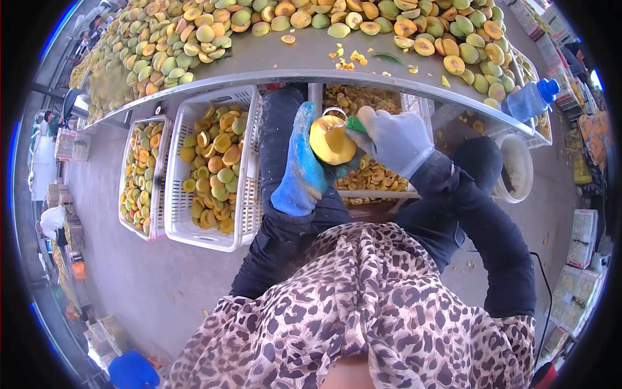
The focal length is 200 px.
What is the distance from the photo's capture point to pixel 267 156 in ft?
1.284

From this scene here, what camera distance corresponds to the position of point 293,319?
15.7 cm

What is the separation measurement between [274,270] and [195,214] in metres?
0.601

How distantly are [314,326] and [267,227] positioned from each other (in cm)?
16.1

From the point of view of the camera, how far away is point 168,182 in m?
0.574

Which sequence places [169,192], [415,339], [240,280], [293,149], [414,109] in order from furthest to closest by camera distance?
[169,192] → [414,109] → [240,280] → [293,149] → [415,339]

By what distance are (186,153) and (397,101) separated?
0.838 meters

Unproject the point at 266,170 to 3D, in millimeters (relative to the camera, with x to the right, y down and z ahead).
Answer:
(-101, -44, 399)

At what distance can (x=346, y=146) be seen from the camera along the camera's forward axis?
10.93 inches

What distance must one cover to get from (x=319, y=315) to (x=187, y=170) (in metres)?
0.725

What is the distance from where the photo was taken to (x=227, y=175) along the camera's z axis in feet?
1.941

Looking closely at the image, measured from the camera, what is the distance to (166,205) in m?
0.570

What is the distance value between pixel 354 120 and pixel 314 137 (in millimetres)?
61

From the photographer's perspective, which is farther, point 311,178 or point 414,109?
point 414,109

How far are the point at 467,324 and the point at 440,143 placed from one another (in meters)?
0.788

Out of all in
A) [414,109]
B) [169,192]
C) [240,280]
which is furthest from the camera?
[169,192]

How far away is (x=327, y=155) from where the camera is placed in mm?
266

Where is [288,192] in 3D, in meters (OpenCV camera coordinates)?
(-0.037, 0.000, 0.265)

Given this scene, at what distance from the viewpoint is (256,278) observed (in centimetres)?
27.5

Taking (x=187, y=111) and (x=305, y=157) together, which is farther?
(x=187, y=111)

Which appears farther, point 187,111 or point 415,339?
point 187,111

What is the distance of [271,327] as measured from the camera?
0.506ft

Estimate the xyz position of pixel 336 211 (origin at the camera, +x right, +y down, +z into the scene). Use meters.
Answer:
(0.043, 0.041, 0.412)
